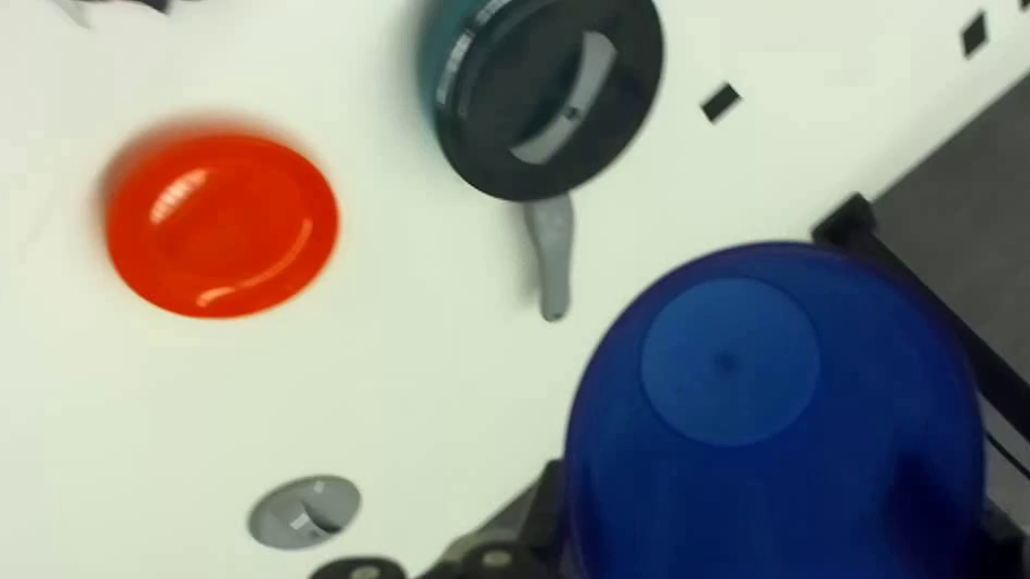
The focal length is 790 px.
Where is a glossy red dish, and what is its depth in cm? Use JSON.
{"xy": [221, 227], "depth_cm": 34.7}
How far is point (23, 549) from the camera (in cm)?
44.6
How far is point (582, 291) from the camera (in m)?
0.50
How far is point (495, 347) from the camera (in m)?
0.50
